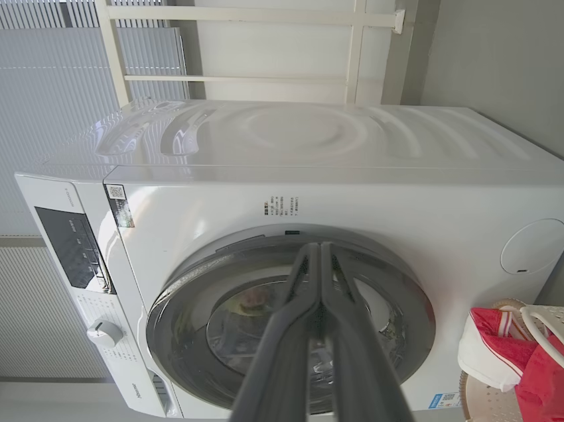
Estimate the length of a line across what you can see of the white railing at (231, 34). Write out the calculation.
Physical span ≈ 77.0 cm
Edges: (101, 34), (362, 34)
Span in the image = 362 - 101 = 261 px
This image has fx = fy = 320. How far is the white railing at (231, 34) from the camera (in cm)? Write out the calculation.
Distance from the camera = focal length * physical span / span in the image = 320 * 77.0 / 261 = 94.4 cm
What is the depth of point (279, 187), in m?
0.41
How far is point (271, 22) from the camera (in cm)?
101.5
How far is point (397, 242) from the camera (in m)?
0.46
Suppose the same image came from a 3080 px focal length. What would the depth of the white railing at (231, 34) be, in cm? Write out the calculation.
Distance from the camera = focal length * physical span / span in the image = 3080 * 77.0 / 261 = 908.7 cm
